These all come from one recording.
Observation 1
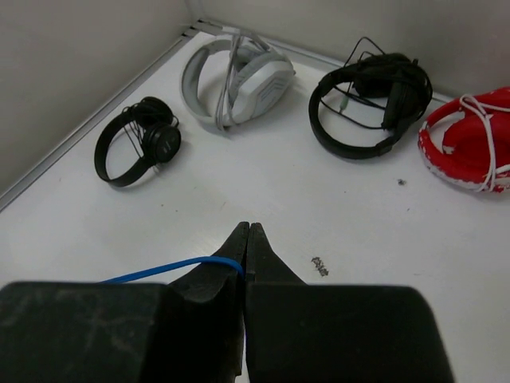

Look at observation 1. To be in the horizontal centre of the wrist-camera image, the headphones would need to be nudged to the left.
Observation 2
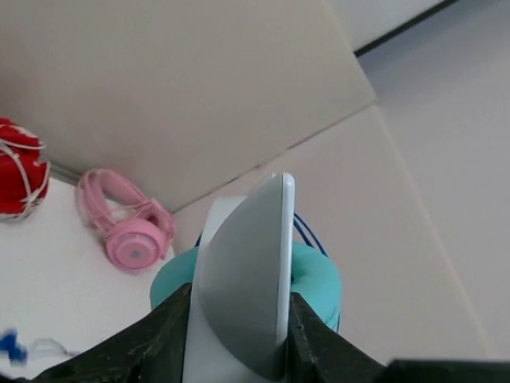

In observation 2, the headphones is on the left.
